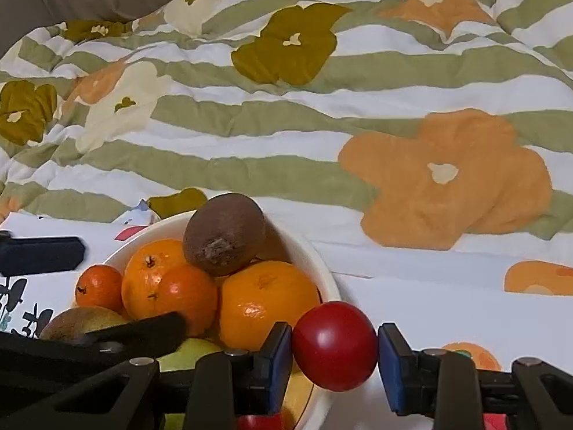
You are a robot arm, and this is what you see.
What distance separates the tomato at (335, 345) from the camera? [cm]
Its depth is about 13 cm.
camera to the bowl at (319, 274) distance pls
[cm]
It's 23 cm away.
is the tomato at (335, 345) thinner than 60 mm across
yes
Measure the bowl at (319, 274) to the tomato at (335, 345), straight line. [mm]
Looks like 105 mm.
